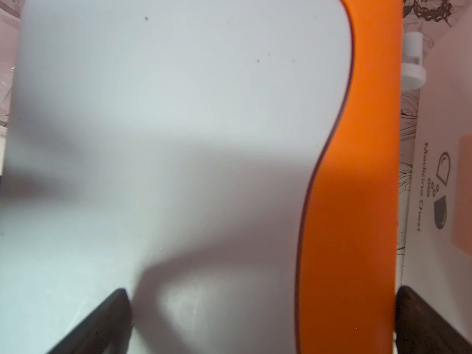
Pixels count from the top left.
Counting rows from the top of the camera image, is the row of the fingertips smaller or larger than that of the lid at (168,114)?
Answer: The row number is larger for the fingertips.
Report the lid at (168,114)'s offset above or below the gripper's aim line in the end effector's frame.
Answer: Shift 0.053 metres up.
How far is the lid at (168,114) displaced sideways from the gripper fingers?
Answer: Roughly 0.032 metres left.
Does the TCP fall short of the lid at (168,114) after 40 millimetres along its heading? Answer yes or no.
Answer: No
